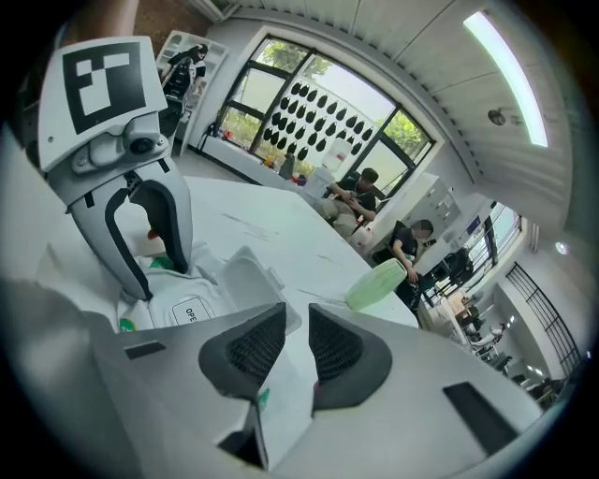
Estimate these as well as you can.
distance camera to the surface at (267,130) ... 2050 mm
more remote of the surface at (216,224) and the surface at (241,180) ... The surface at (241,180)
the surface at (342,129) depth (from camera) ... 1917 mm
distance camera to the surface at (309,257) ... 320 mm
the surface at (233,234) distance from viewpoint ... 245 mm
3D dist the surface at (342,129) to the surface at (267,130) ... 1252 mm
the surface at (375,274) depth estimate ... 233 mm
